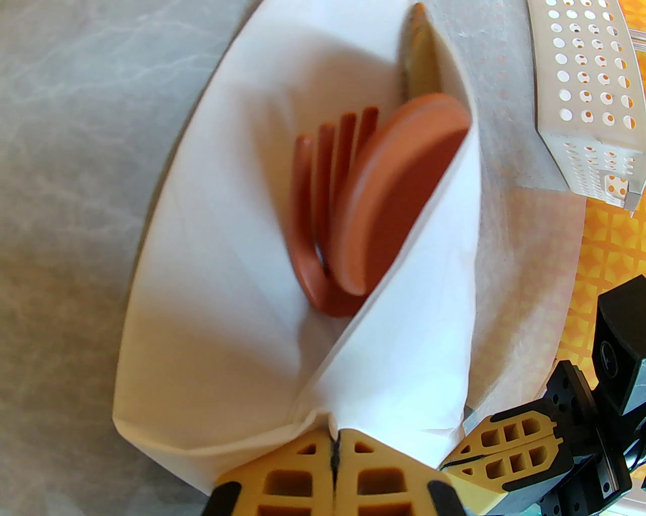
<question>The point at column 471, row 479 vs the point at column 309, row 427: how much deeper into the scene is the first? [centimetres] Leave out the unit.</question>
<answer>4.7</answer>
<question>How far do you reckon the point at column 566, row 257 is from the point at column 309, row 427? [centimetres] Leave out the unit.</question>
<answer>40.4</answer>
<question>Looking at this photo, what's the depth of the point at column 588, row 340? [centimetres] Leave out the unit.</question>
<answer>51.1</answer>
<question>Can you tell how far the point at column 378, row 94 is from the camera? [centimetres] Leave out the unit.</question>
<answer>7.7</answer>
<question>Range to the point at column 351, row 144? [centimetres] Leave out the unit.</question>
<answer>6.2</answer>
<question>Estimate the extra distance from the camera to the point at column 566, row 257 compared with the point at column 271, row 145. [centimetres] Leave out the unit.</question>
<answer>27.7</answer>
